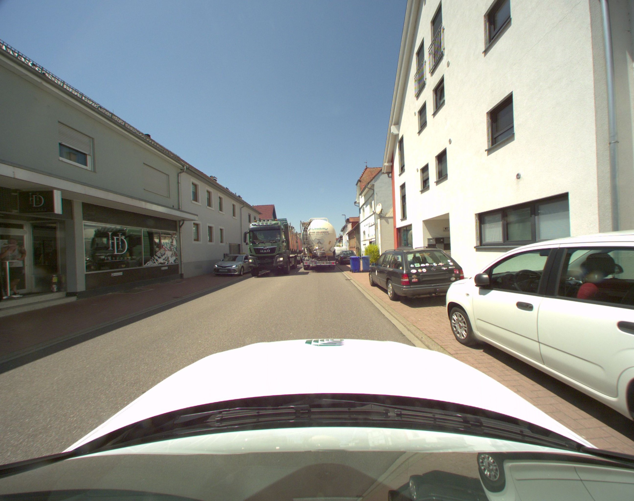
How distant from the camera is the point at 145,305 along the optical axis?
25.0 feet

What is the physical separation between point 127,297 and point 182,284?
131 inches

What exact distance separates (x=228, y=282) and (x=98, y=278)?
542cm

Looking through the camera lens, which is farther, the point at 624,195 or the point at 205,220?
the point at 205,220

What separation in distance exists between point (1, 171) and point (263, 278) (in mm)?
9946

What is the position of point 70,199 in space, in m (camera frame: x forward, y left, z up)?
(7.77, 8.24, 1.61)

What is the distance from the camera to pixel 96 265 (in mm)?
8809

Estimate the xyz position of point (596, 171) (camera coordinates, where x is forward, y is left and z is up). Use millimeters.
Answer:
(4378, -5075, 1410)

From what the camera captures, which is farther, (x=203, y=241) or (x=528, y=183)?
(x=203, y=241)

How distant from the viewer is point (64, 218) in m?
7.75

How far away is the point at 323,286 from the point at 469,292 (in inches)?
275

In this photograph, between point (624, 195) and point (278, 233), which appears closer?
point (624, 195)

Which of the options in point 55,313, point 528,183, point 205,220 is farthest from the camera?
point 205,220

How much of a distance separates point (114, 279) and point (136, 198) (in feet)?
11.0

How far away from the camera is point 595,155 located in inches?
172

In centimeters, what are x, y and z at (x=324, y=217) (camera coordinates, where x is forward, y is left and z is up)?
(1710, -20, 227)

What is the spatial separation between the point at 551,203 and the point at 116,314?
36.8 ft

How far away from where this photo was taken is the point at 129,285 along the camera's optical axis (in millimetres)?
10233

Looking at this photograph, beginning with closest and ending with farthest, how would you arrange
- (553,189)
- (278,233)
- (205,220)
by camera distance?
1. (553,189)
2. (278,233)
3. (205,220)

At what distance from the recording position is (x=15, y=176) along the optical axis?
18.7 feet

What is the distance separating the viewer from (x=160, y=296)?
9.08m

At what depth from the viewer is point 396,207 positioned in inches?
637

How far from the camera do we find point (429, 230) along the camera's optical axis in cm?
1204
